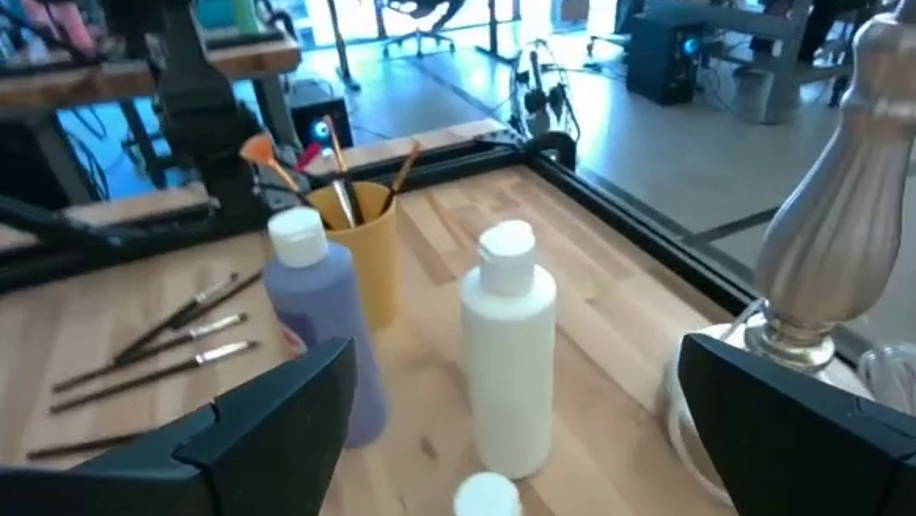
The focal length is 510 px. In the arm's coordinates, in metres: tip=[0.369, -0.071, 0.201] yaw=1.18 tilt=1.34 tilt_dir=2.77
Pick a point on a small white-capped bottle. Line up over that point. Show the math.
Small white-capped bottle: at (486, 512)
Where the gripper would land: below the image
Gap right in the image ~ -0.021 m
Gap up in the image ~ 0.035 m
Image right, in the arm's axes = (cos(yaw), sin(yaw)) = (cos(1.18), sin(1.18)) = (0.381, 0.925)
Image up, in the arm's axes = (-sin(yaw), cos(yaw)) = (-0.925, 0.381)
Move = gap right * image right + gap up * image up = -0.021 * (0.381, 0.925) + 0.035 * (-0.925, 0.381) = (-0.040, -0.006) m
New position = tip + move = (0.369, -0.071) + (-0.040, -0.006) = (0.329, -0.077) m
Length of the move = sqrt((-0.040)**2 + (-0.006)**2) = 0.040 m
Already lined up (within 0.02 m)? 0.040 >= 0.02, so no
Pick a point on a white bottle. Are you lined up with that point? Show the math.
White bottle: at (509, 350)
Where the gripper would land: below the image
Gap right in the image ~ -0.008 m
Gap up in the image ~ 0.110 m
Image right, in the arm's axes = (cos(yaw), sin(yaw)) = (cos(1.18), sin(1.18)) = (0.381, 0.925)
Image up, in the arm's axes = (-sin(yaw), cos(yaw)) = (-0.925, 0.381)
Move = gap right * image right + gap up * image up = -0.008 * (0.381, 0.925) + 0.110 * (-0.925, 0.381) = (-0.105, 0.035) m
New position = tip + move = (0.369, -0.071) + (-0.105, 0.035) = (0.264, -0.036) m
Length of the move = sqrt((-0.105)**2 + 0.035**2) = 0.111 m
Lined up (within 0.02 m)? 0.111 >= 0.02, so no
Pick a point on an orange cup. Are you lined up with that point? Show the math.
Orange cup: at (363, 246)
Where the gripper would land: below the image
Gap right in the image ~ -0.113 m
Gap up in the image ~ 0.252 m
Image right, in the arm's axes = (cos(yaw), sin(yaw)) = (cos(1.18), sin(1.18)) = (0.381, 0.925)
Image up, in the arm's axes = (-sin(yaw), cos(yaw)) = (-0.925, 0.381)
Move = gap right * image right + gap up * image up = -0.113 * (0.381, 0.925) + 0.252 * (-0.925, 0.381) = (-0.276, -0.009) m
New position = tip + move = (0.369, -0.071) + (-0.276, -0.009) = (0.093, -0.080) m
Length of the move = sqrt((-0.276)**2 + (-0.009)**2) = 0.276 m
Lined up (within 0.02 m)? 0.276 >= 0.02, so no
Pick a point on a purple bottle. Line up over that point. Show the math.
Purple bottle: at (318, 316)
Where the gripper would land: below the image
Gap right in the image ~ -0.110 m
Gap up in the image ~ 0.139 m
Image right, in the arm's axes = (cos(yaw), sin(yaw)) = (cos(1.18), sin(1.18)) = (0.381, 0.925)
Image up, in the arm's axes = (-sin(yaw), cos(yaw)) = (-0.925, 0.381)
Move = gap right * image right + gap up * image up = -0.110 * (0.381, 0.925) + 0.139 * (-0.925, 0.381) = (-0.170, -0.049) m
New position = tip + move = (0.369, -0.071) + (-0.170, -0.049) = (0.199, -0.120) m
Length of the move = sqrt((-0.170)**2 + (-0.049)**2) = 0.177 m
Already lined up (within 0.02 m)? 0.177 >= 0.02, so no
